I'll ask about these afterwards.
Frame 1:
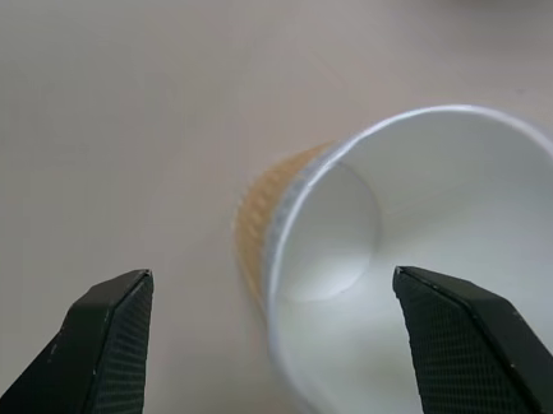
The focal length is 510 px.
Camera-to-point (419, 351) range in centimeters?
The scene depth at point (419, 351) is 9.4 centimetres.
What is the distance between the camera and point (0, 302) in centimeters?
Point (0, 302) has a depth from the camera of 15.7 centimetres.
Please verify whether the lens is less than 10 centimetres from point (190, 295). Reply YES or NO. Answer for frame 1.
NO
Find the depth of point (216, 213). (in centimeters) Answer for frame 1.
Measured from the camera, point (216, 213) is 17.4 centimetres away.
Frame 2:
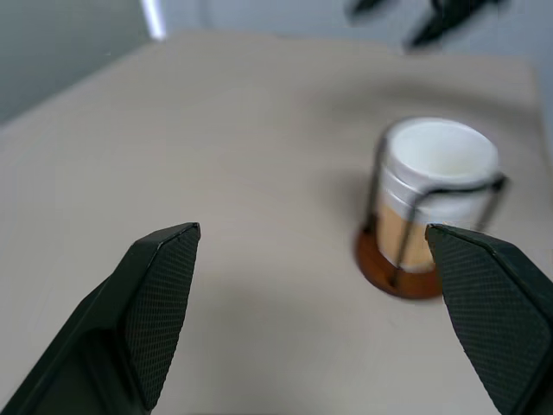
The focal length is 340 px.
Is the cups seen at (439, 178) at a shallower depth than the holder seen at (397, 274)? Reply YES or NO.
YES
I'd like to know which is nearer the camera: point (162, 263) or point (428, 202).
Of point (162, 263) and point (428, 202), the shallower in depth is point (162, 263).
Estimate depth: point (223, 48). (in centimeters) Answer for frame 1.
The camera sees point (223, 48) at a depth of 17.2 centimetres.
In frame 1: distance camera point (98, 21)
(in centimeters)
Point (98, 21) is at a depth of 16.1 centimetres.
